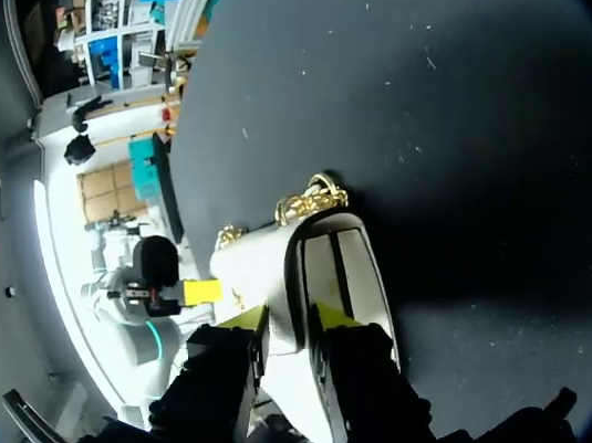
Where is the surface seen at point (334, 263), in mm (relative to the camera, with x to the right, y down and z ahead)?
(19, 21, 113)

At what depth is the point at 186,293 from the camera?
0.20 metres

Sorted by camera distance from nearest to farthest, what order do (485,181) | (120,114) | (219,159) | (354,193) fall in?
(485,181)
(354,193)
(219,159)
(120,114)

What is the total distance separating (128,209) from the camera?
2502 mm

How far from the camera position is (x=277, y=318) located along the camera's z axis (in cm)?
11.3

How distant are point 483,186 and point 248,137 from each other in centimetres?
18.5

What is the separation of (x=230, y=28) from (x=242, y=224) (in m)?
0.22

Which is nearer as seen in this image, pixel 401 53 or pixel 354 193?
pixel 401 53

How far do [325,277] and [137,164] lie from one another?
4.724 feet

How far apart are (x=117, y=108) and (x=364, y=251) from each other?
3.56m

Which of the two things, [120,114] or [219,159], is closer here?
[219,159]

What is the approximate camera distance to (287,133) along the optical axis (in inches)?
6.03

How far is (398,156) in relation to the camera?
3.72 inches

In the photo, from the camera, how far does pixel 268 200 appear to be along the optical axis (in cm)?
19.9

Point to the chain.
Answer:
(310, 202)

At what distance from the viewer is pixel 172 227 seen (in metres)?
1.20

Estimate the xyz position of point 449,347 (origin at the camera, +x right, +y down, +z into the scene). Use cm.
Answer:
(8.0, 6.6, 8.9)

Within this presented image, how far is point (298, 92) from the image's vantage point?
0.435 ft
